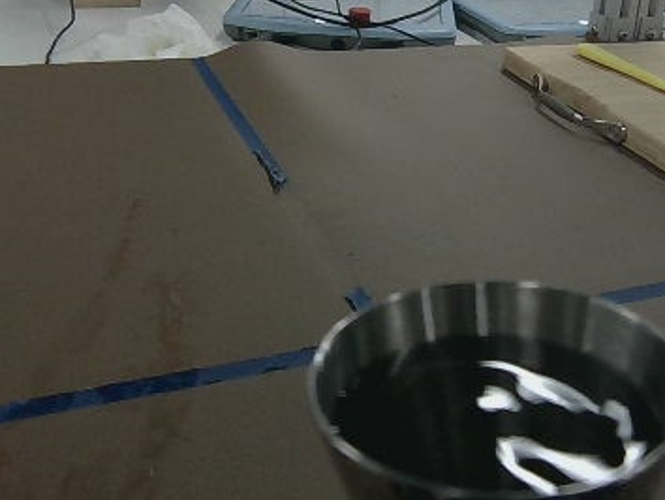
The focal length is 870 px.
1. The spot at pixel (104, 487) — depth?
28.5 cm.
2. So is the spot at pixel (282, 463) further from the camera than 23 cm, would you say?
Yes.
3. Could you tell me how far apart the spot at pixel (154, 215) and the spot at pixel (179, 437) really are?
16.9 cm.
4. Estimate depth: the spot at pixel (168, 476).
29.0 cm.
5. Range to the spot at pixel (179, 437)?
30.6 cm.
